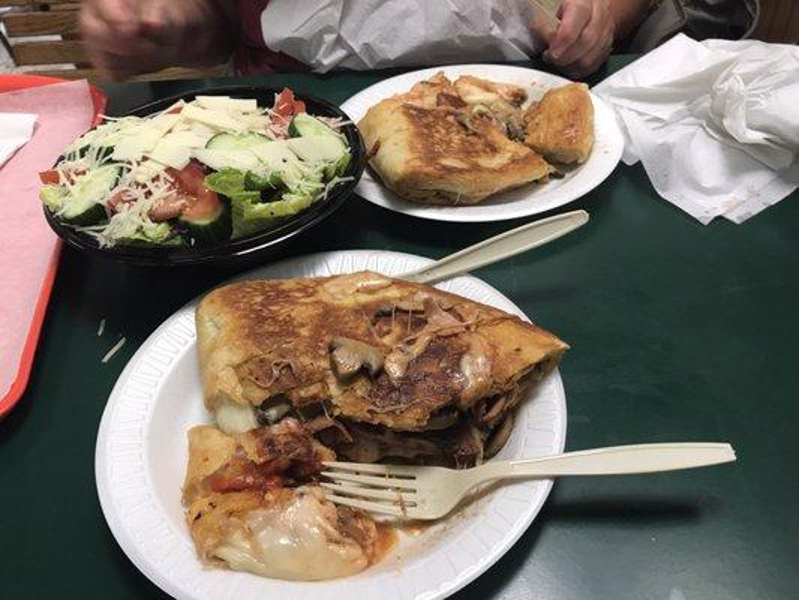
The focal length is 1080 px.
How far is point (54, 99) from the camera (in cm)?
85.3
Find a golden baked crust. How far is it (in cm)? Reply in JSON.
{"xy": [383, 323], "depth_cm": 56.9}
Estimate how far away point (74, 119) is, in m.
0.85
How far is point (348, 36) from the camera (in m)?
0.88
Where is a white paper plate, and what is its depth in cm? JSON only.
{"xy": [504, 200], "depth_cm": 73.2}
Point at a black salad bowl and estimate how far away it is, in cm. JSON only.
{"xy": [236, 245], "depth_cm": 62.3}
